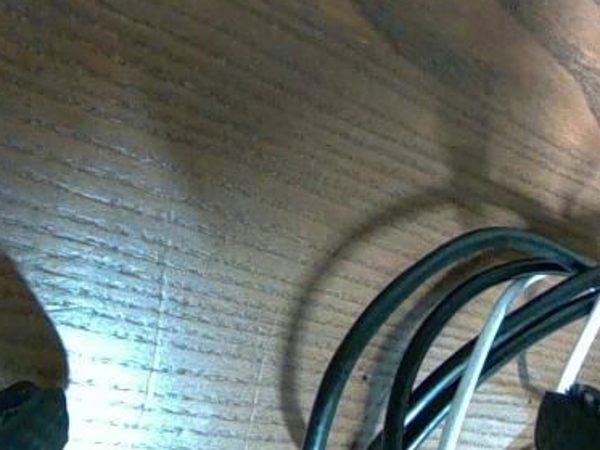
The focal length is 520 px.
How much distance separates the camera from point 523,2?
11.0 centimetres

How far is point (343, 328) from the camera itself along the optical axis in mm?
122

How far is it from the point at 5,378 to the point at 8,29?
61 millimetres

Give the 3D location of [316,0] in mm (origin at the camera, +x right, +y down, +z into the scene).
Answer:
(3, -40, 94)

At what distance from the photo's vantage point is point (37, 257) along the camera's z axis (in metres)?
0.09

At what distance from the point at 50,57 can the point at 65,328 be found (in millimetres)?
48

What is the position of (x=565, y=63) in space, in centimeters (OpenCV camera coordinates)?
(6.2, -3.8, 12.0)

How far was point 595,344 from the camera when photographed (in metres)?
0.17

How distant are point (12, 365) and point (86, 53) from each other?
5.8cm

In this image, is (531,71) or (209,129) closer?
(209,129)

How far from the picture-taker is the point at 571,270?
13.8 centimetres

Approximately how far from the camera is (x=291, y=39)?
0.09 m

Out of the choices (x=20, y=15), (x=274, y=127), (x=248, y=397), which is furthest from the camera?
(x=248, y=397)

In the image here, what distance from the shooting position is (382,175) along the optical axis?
11.2cm

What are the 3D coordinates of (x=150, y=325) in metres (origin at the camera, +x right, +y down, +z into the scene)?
(-0.030, 0.020, 0.103)

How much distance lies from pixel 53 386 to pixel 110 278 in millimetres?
24

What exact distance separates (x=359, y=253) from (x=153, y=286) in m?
0.04

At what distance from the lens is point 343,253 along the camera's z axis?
115 mm

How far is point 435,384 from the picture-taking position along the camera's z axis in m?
0.13

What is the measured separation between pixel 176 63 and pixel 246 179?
0.080 feet

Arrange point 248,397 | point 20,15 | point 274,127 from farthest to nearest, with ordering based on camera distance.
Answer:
point 248,397, point 274,127, point 20,15
